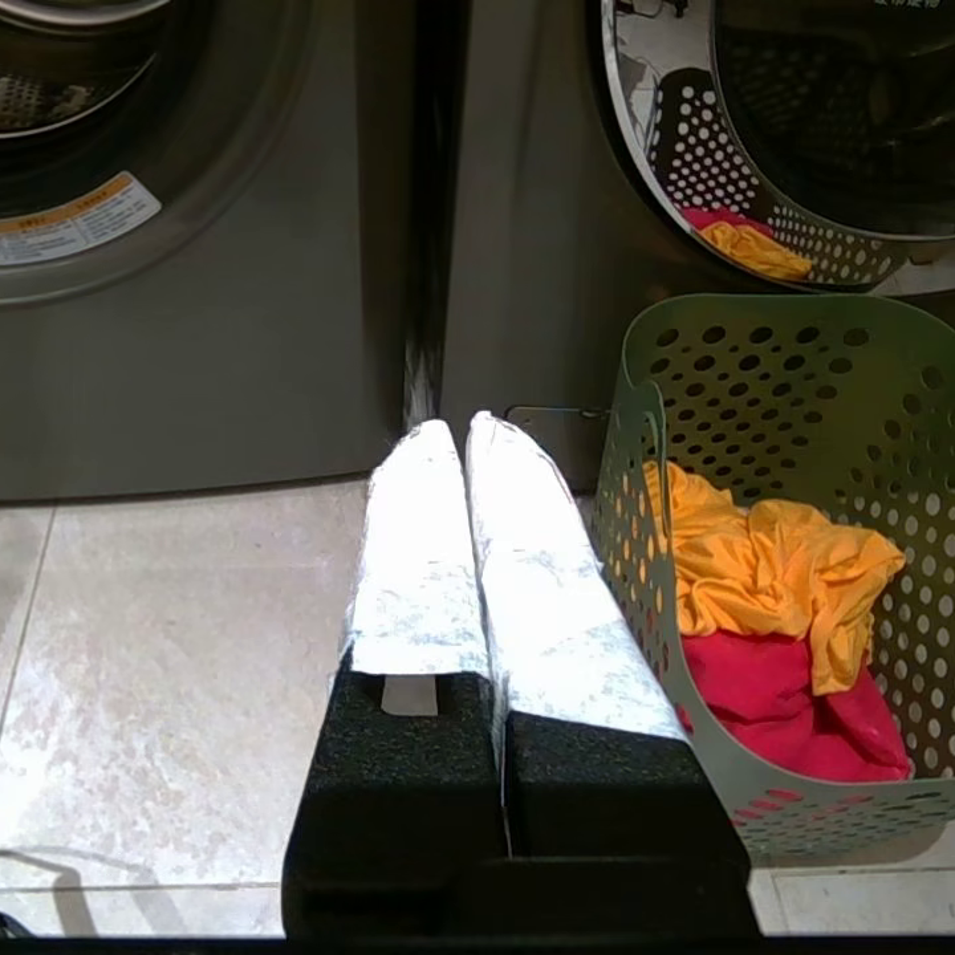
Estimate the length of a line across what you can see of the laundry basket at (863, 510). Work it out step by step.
Real span ≈ 39.0 cm
Edges: (802, 298), (952, 818)
Span in the image = √((952 − 802)² + (818 − 298)²) = 541 px
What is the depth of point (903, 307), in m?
0.673
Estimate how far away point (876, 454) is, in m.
0.743
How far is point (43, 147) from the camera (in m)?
0.680
